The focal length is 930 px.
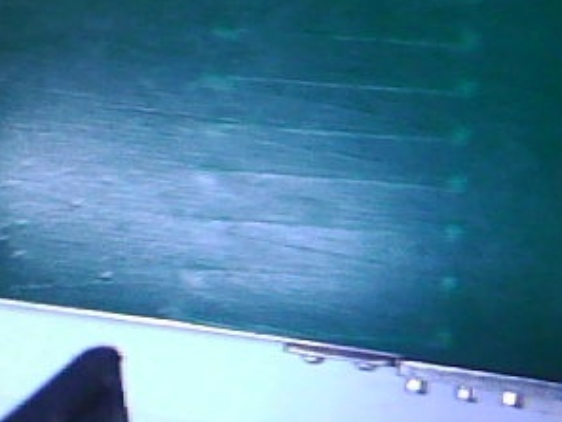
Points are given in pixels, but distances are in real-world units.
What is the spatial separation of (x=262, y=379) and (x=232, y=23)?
0.13 meters

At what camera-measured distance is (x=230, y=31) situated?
0.28 m

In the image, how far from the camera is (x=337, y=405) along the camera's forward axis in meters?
0.34

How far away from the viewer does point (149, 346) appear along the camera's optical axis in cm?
34.7

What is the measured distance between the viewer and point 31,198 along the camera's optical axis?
0.928ft

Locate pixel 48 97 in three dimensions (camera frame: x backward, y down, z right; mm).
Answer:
(-285, -34, -68)

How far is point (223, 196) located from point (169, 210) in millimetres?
16

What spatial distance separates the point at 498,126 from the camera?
273 mm

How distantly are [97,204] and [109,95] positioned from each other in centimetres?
3.2

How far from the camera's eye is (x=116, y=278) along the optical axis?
0.912ft

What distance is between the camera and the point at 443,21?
0.28 meters

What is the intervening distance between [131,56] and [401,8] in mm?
82

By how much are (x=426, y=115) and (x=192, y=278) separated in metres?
0.08

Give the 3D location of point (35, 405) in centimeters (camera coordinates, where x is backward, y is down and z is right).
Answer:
(-10.1, 2.0, -2.5)

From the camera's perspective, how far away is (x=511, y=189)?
0.27 m

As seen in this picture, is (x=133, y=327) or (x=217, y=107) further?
(x=133, y=327)

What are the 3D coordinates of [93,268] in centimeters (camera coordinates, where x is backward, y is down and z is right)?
(-27.9, 1.6, -5.3)

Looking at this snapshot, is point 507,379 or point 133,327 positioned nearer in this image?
point 507,379

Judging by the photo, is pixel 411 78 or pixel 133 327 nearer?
pixel 411 78

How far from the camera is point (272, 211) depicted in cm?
27.6

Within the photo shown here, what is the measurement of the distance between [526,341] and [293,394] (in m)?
0.10
